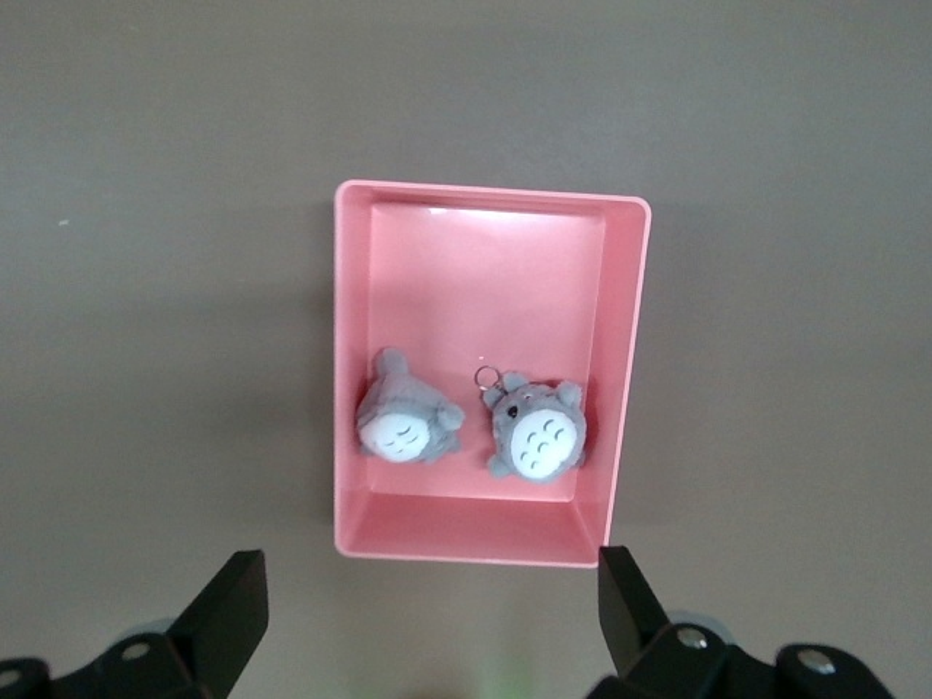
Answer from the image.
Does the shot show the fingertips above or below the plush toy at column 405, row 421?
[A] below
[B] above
[A] below
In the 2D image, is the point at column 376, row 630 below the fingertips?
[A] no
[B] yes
[B] yes
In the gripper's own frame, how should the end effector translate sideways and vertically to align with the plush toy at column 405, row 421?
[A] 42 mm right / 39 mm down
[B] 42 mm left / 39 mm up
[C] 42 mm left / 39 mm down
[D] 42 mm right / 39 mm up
[C] 42 mm left / 39 mm down
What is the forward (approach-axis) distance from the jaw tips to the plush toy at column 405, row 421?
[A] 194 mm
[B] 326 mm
[B] 326 mm
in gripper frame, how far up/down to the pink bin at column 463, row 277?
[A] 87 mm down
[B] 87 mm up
[B] 87 mm up
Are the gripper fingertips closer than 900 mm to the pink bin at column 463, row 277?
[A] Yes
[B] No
[A] Yes
